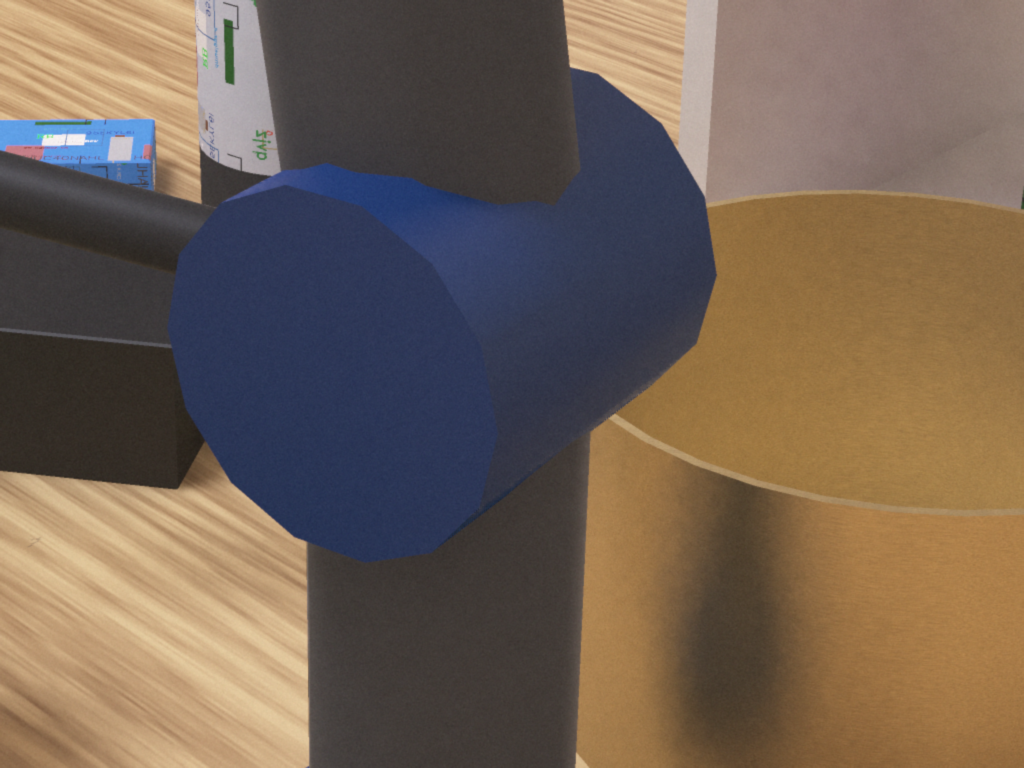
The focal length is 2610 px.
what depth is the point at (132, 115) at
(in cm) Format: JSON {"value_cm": 115.8}
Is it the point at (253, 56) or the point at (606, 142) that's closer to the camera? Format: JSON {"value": "point at (606, 142)"}
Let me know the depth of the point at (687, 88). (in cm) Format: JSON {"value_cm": 96.4}
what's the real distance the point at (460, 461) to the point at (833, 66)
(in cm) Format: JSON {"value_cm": 52.8}
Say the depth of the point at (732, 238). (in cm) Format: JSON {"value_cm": 80.7}
